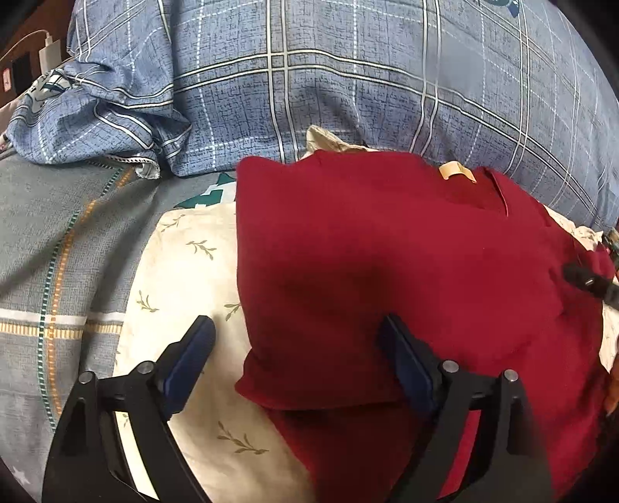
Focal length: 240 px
Prompt: Is the pale neck label at x=455, y=169 nearer than 30 centimetres to the camera or not? True or false?
Response: True.

Prompt: The red knit garment at x=387, y=271 and the blue plaid duvet at x=348, y=77: which is further from the camera? Tell me briefly.
Response: Looks like the blue plaid duvet.

Prompt: From the camera, how far is the cream leaf-print cloth at x=186, y=279? Report lengths in cm. Tell me briefly.
Response: The depth is 14.3 centimetres.

Prompt: I need the actual distance from the red knit garment at x=387, y=271 to the spot at x=472, y=360, not the on-screen one. Report lengths in cm. Tell me briefly.
Response: They're about 6.8 centimetres apart.

Prompt: Please report the distance between the lens and the spot at x=346, y=151. Report lengths in cm. Tell me briefly.
Response: 20.5 centimetres from the camera.

